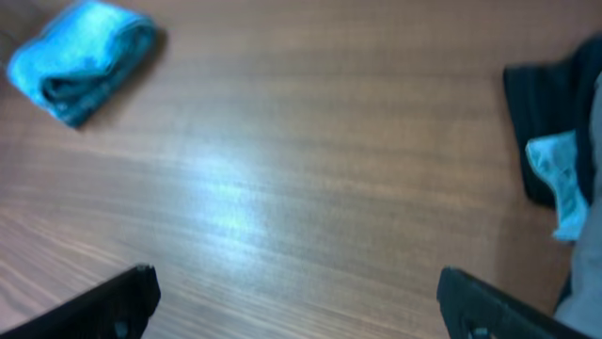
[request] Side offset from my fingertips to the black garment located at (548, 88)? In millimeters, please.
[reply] 243mm to the right
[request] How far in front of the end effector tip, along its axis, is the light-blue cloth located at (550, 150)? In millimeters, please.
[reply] About 178mm
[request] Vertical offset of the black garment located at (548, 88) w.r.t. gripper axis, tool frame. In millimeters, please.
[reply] 19mm up
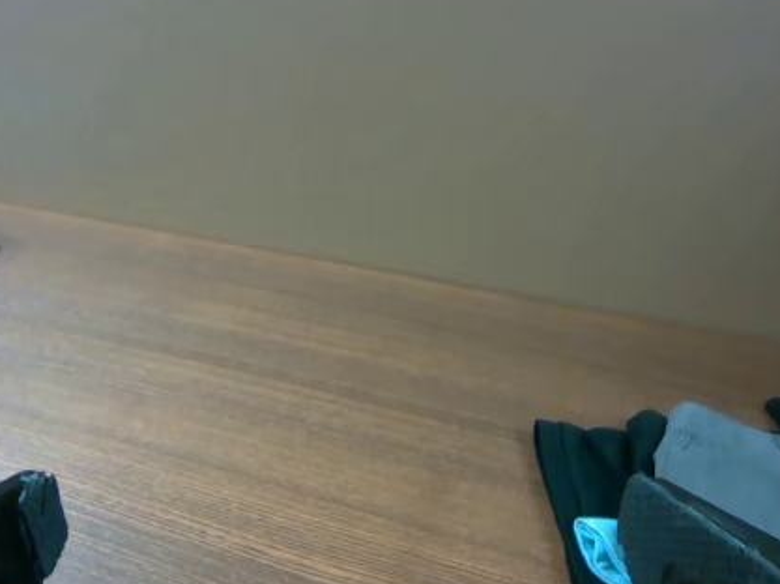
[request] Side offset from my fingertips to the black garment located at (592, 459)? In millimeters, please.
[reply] 153mm to the right
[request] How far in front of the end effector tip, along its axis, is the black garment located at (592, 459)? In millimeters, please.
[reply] About 223mm
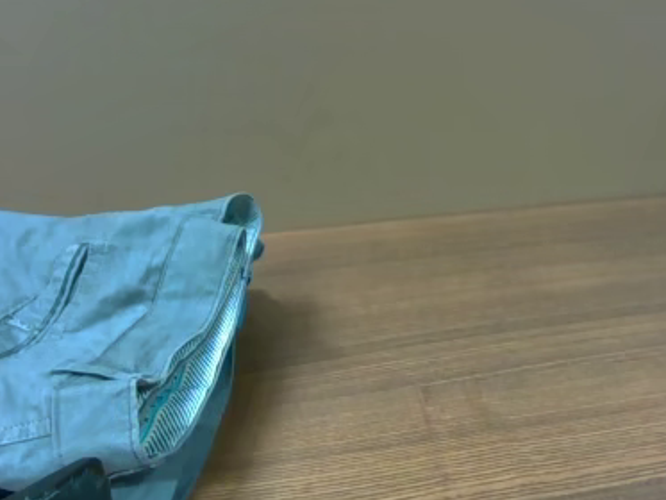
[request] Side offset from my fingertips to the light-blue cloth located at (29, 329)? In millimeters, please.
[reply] 217mm to the left
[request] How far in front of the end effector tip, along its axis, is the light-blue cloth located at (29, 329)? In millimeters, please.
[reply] About 221mm
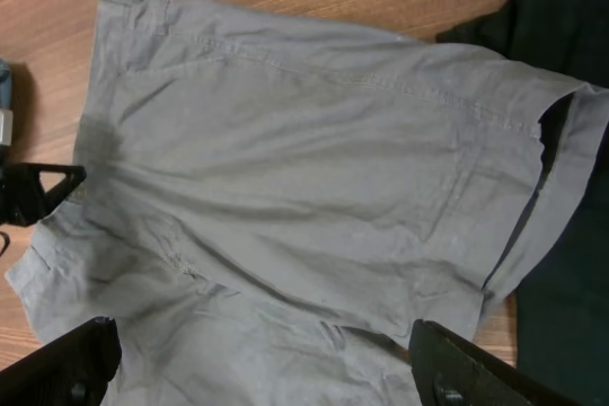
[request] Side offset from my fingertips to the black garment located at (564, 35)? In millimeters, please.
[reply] 236mm to the right
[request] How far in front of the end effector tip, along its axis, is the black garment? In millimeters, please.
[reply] About 245mm
